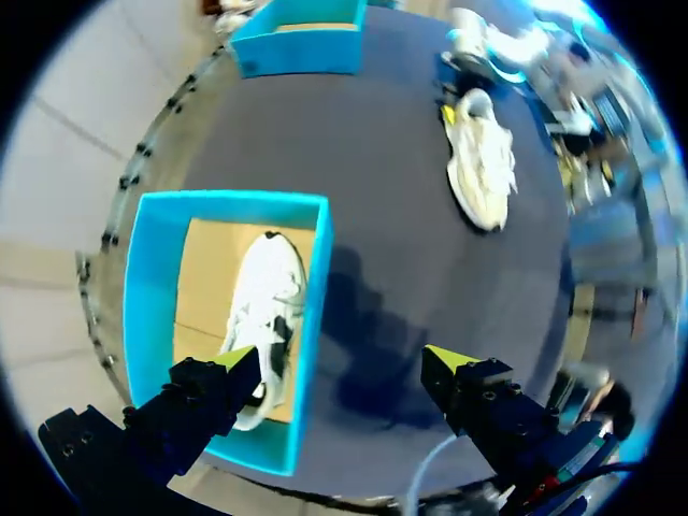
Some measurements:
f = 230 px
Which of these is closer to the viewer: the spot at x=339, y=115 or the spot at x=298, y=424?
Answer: It's the spot at x=298, y=424.
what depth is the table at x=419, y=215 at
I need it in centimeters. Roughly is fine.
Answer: Somewhere near 38 cm.
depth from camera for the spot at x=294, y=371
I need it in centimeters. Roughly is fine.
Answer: About 35 cm from the camera.
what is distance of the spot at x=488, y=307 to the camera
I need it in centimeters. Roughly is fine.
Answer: The spot at x=488, y=307 sits about 37 cm away.
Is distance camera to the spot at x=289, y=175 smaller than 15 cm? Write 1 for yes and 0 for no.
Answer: 0
